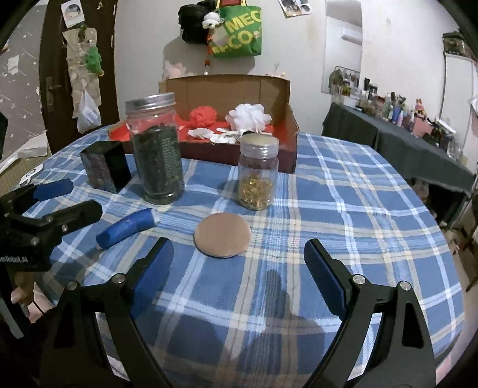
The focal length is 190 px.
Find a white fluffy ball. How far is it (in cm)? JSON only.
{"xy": [250, 117], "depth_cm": 39.8}
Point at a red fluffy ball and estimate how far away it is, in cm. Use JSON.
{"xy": [204, 115], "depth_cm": 42.3}
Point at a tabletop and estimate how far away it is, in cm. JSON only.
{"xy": [344, 191], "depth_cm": 24.5}
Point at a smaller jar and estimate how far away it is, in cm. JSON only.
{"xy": [258, 173], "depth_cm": 18.5}
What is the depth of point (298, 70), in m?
1.03
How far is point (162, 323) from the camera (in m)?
0.10
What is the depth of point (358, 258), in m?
0.15
